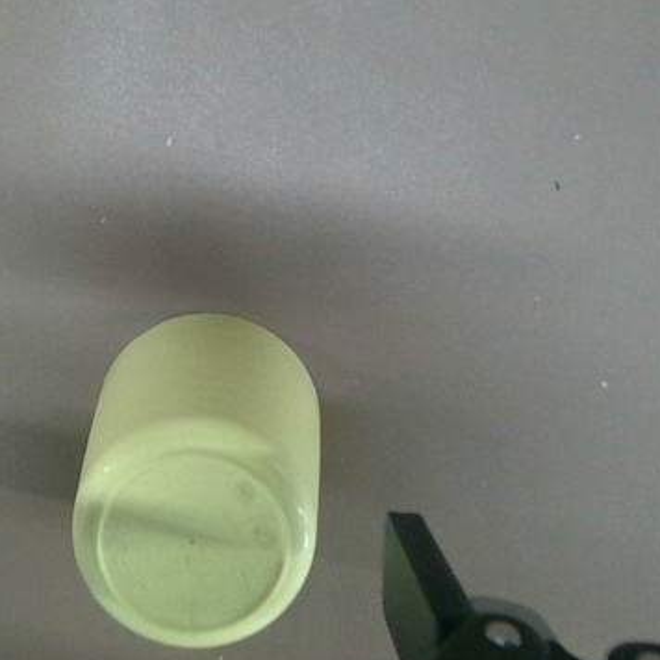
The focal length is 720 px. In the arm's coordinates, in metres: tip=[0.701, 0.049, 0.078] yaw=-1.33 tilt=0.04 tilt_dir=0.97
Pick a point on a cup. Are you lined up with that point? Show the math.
Cup: pixel (199, 479)
Going straight down, the gripper lands at: (179, 529)
Offset right in the picture ≈ 0.004 m
Offset up in the picture ≈ 0.013 m
Picture right, in the arm's axes = (cos(yaw), sin(yaw)) = (cos(-1.33), sin(-1.33)) = (0.238, -0.971)
Picture up, in the arm's axes = (-sin(yaw), cos(yaw)) = (0.971, 0.238)
Move = offset right * picture right + offset up * picture up = 0.004 * (0.238, -0.971) + 0.013 * (0.971, 0.238) = (0.014, -0.001) m
Goal = tip + move = (0.701, 0.049) + (0.014, -0.001) = (0.715, 0.048) m
Length of the move = sqrt(0.014^2 + (-0.001)^2) = 0.014 m
Lined up (within 0.02 m)? 0.014 < 0.02, so yes
